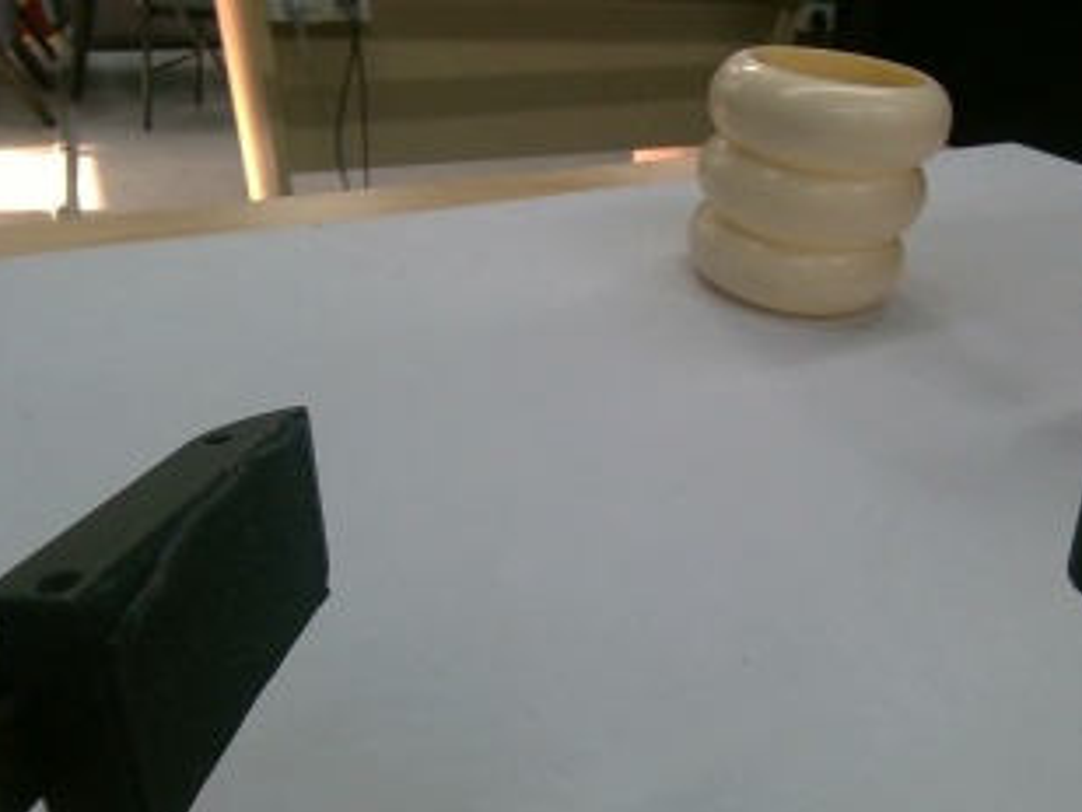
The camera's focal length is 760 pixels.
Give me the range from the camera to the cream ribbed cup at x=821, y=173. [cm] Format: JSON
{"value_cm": 30.9}
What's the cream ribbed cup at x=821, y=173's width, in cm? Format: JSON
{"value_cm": 9.8}
